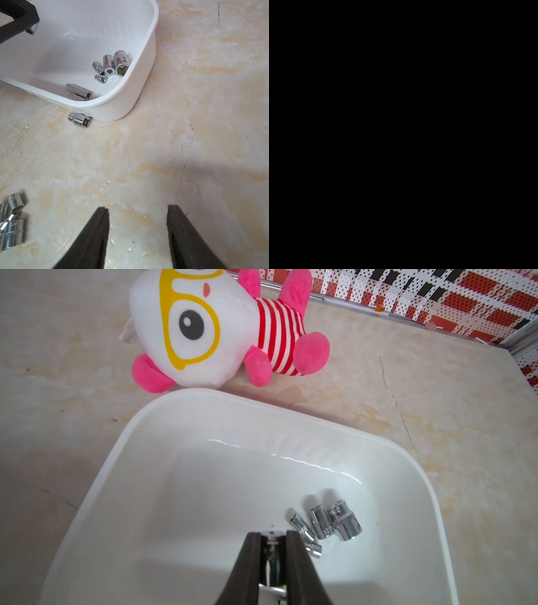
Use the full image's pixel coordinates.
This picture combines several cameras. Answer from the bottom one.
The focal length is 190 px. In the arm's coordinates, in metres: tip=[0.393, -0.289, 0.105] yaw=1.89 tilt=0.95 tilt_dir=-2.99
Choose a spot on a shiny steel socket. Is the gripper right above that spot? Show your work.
Shiny steel socket: pixel (272, 556)
Spot straight below the gripper: (272, 541)
Gap right in the picture ≈ -0.004 m
Gap up in the picture ≈ -0.005 m
Picture right, in the arm's axes = (cos(yaw), sin(yaw)) = (cos(1.89), sin(1.89)) = (-0.314, 0.949)
Picture up, in the arm's axes = (-sin(yaw), cos(yaw)) = (-0.949, -0.314)
Move = gap right · picture right + gap up · picture up = -0.004 · (-0.314, 0.949) + (-0.005) · (-0.949, -0.314) = (0.006, -0.002) m
Target = tip + move = (0.393, -0.289) + (0.006, -0.002) = (0.399, -0.291) m
Distance to move = √(0.006² + (-0.002)²) = 0.006 m
Lined up (within 0.02 m)? 0.006 < 0.02, so yes
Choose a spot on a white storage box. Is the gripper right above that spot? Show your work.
White storage box: pixel (204, 393)
Spot straight below the gripper: (272, 541)
Gap right in the picture ≈ -0.048 m
Gap up in the picture ≈ 0.097 m
Picture right, in the arm's axes = (cos(yaw), sin(yaw)) = (cos(1.89), sin(1.89)) = (-0.314, 0.949)
Picture up, in the arm's axes = (-sin(yaw), cos(yaw)) = (-0.949, -0.314)
Move = gap right · picture right + gap up · picture up = -0.048 · (-0.314, 0.949) + 0.097 · (-0.949, -0.314) = (-0.077, -0.076) m
Target = tip + move = (0.393, -0.289) + (-0.077, -0.076) = (0.316, -0.365) m
Distance to move = √((-0.077)² + (-0.076)²) = 0.108 m
Lined up (within 0.02 m)? 0.108 ≥ 0.02, so no
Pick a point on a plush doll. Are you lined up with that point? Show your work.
Plush doll: pixel (221, 327)
Spot straight below the gripper: (272, 541)
Gap right in the picture ≈ -0.042 m
Gap up in the picture ≈ 0.162 m
Picture right, in the arm's axes = (cos(yaw), sin(yaw)) = (cos(1.89), sin(1.89)) = (-0.314, 0.949)
Picture up, in the arm's axes = (-sin(yaw), cos(yaw)) = (-0.949, -0.314)
Move = gap right · picture right + gap up · picture up = -0.042 · (-0.314, 0.949) + 0.162 · (-0.949, -0.314) = (-0.141, -0.091) m
Target = tip + move = (0.393, -0.289) + (-0.141, -0.091) = (0.252, -0.380) m
Distance to move = √((-0.141)² + (-0.091)²) = 0.168 m
Lined up (within 0.02 m)? 0.168 ≥ 0.02, so no
